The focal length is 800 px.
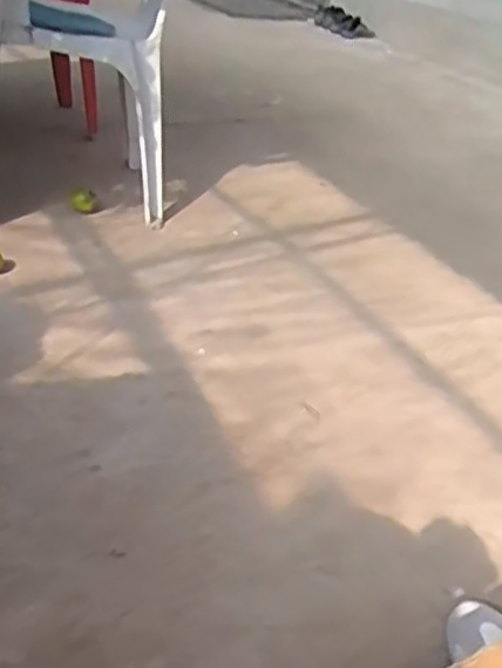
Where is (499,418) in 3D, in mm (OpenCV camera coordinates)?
(394, 134, 1307)

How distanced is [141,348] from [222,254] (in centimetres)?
46.2

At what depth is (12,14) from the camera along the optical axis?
4.911 feet

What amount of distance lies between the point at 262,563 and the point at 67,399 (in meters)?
0.399

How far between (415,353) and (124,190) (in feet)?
2.895

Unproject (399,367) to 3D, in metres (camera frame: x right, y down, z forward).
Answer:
(0.252, 0.056, 1.384)

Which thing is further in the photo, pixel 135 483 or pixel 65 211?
pixel 65 211

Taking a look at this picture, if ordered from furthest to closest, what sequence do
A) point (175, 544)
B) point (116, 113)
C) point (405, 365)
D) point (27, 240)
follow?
point (116, 113) → point (27, 240) → point (405, 365) → point (175, 544)

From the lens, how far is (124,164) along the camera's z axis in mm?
2181

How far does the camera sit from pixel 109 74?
89.15 inches

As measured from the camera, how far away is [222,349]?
4.431 feet

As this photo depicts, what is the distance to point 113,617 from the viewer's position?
850 mm

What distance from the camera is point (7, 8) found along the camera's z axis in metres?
1.455

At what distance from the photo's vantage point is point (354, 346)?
142.9cm

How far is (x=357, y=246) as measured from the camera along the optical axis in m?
1.876

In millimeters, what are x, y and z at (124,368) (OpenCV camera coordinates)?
(-199, 54, 1255)

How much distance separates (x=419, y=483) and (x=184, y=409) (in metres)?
0.350

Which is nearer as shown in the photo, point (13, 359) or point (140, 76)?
point (13, 359)

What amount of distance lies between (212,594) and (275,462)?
0.260 metres

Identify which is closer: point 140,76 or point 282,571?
point 282,571

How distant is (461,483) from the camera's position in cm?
115.3

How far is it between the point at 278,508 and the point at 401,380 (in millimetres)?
398

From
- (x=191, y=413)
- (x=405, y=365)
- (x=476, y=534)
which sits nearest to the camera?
(x=476, y=534)
